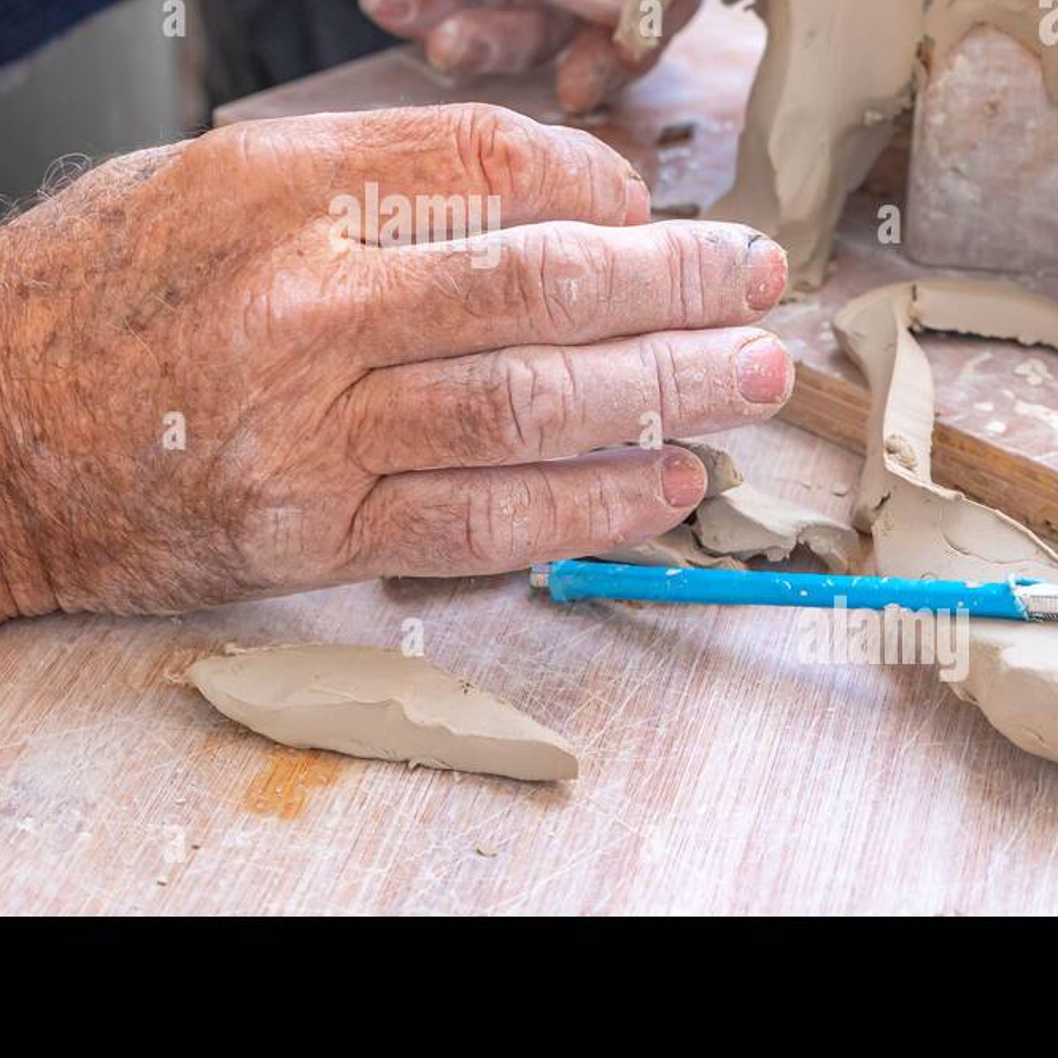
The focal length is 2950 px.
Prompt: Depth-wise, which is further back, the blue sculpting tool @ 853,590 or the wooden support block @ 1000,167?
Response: The wooden support block.

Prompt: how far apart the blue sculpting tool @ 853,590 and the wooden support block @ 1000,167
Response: 0.155 m.

